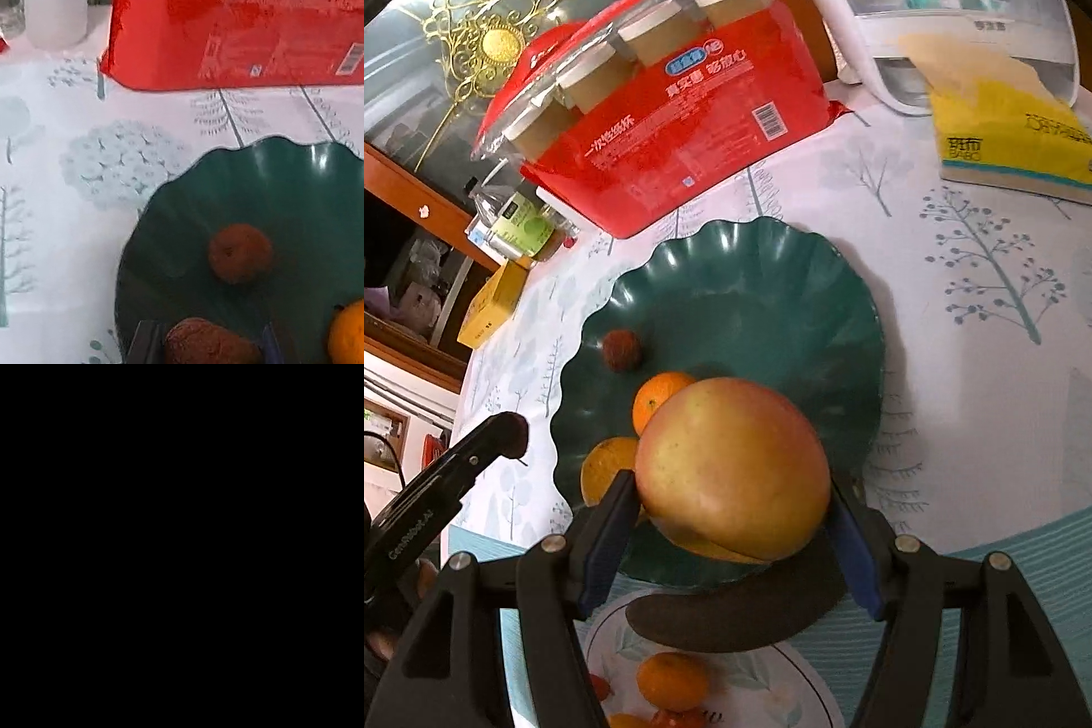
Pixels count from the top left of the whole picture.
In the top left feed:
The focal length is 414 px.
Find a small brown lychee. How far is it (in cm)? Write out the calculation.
Position in the image: (240, 254)
Opposite edges: (210, 268), (269, 238)
Size in the image = sqrt((269 - 210)^2 + (268 - 238)^2) = 66 px
Real size: about 3.4 cm
Distance = focal length * real size / size in the image = 414 * 3.4 / 66 = 21.3 cm
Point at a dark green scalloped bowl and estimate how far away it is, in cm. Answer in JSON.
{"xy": [342, 192], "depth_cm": 26.8}
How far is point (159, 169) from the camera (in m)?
0.27
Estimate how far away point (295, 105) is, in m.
0.35
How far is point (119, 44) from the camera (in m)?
0.29
